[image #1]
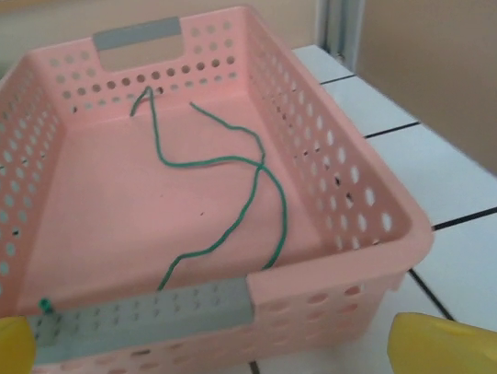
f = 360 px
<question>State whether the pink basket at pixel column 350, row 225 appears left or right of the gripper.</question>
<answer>Relative to my fingers, the pink basket at pixel column 350, row 225 is on my right.</answer>
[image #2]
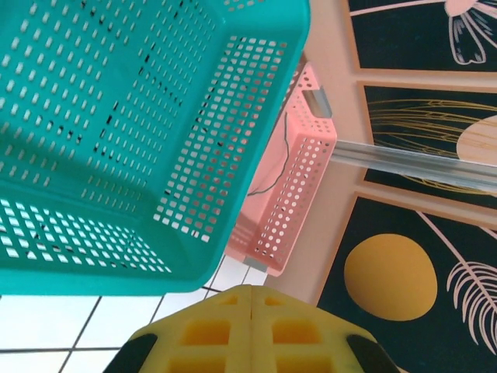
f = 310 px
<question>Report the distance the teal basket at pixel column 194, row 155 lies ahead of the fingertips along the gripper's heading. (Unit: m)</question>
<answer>In the gripper's forward direction, the gap from the tips to the teal basket at pixel column 194, row 155 measures 0.275 m.</answer>
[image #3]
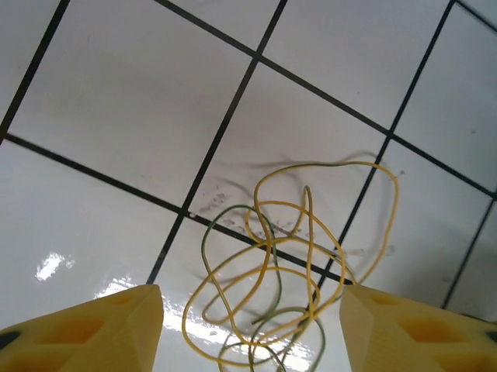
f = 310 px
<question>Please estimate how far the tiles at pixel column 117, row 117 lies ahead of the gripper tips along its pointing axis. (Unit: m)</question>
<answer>The approach depth from the fingertips to the tiles at pixel column 117, row 117 is about 0.095 m.</answer>
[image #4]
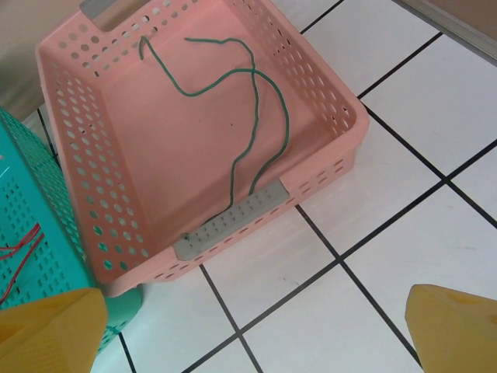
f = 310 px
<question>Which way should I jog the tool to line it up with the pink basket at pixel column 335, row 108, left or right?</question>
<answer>Relative to my fingers, the pink basket at pixel column 335, row 108 is on my right.</answer>
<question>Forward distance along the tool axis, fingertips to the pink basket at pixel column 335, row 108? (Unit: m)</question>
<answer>The forward offset of the pink basket at pixel column 335, row 108 from the gripper's fingertips along the approach axis is 0.149 m.</answer>
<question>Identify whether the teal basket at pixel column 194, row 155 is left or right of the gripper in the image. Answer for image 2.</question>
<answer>The lateral correction needed for the teal basket at pixel column 194, row 155 is to the left.</answer>
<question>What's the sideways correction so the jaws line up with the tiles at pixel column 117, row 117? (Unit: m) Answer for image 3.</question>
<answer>The lateral offset of the tiles at pixel column 117, row 117 from the gripper fingertips is 0.072 m to the left.</answer>
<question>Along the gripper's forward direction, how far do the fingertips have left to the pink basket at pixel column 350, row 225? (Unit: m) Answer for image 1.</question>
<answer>The remaining forward travel before the fingers are even with the pink basket at pixel column 350, row 225 is 0.083 m.</answer>
